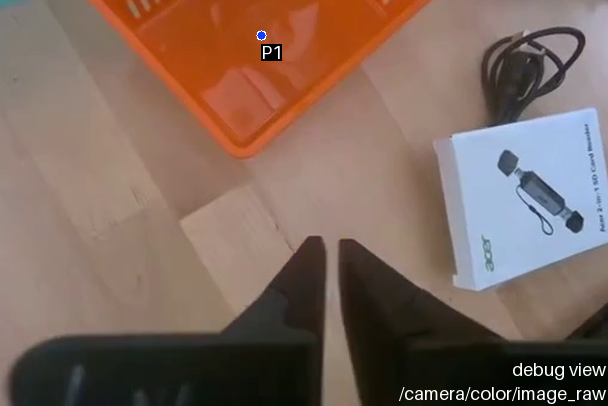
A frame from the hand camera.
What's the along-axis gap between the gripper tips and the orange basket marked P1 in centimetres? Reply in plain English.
Roughly 15.4 cm.
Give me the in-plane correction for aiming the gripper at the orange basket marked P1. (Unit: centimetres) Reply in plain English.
About 3.1 cm left and 6.1 cm up.
